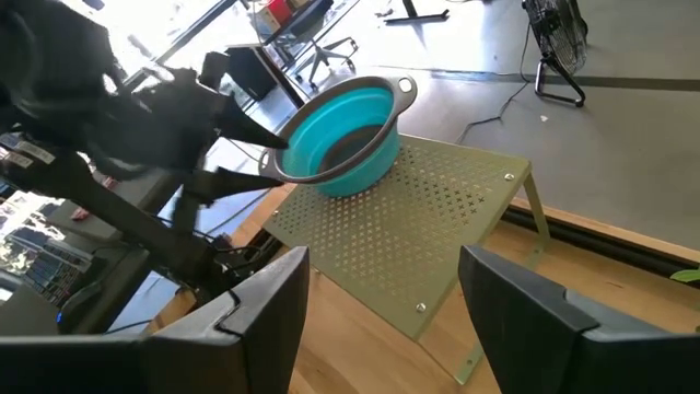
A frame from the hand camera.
1. Camera-to-point column 527, row 51 range?
Maybe 216.4 cm.
2. Tell me if point column 620, row 101 is beyond 400 cm from the camera.
No.
3. distance camera the blue bowl at column 341, row 134
Close to 57.2 cm.
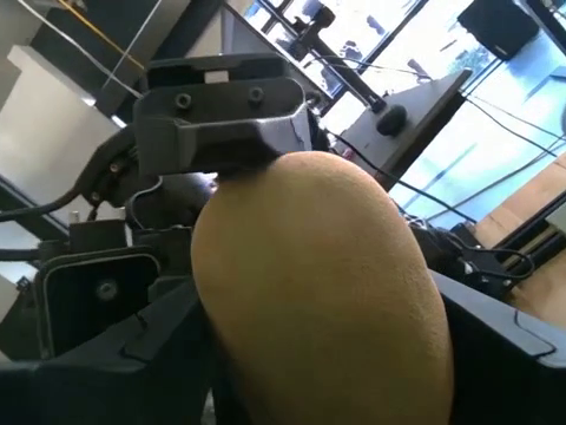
4. Camera-to-point column 360, row 158 range?
Maybe 106.0 cm.
5. Tell me if the large brown oval fruit at column 324, row 283 is beyond 10 cm from the camera.
No.
6. distance camera point column 474, row 31
Close to 307.7 cm.
